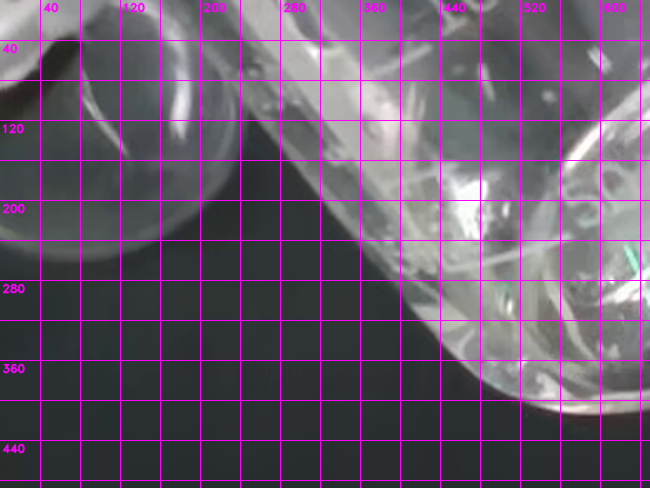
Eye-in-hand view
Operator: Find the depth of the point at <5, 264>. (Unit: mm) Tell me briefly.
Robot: I'd estimate 255 millimeters.
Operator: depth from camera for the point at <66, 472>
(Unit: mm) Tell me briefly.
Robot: Somewhere near 238 millimeters.
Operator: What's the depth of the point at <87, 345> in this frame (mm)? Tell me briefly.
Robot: About 248 millimeters from the camera.
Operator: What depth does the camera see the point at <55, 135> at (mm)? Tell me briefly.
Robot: It's roughly 264 millimeters from the lens.
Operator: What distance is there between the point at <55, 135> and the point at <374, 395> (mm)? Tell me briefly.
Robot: They're about 78 millimeters apart.
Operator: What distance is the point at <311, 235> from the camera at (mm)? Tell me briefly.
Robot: I'd estimate 253 millimeters.
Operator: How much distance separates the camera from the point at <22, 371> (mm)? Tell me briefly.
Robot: The point at <22, 371> sits about 246 millimeters away.
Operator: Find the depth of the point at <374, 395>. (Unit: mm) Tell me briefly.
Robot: It's about 240 millimeters away.
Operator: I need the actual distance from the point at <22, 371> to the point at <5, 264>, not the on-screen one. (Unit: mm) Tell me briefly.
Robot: Approximately 21 millimeters.
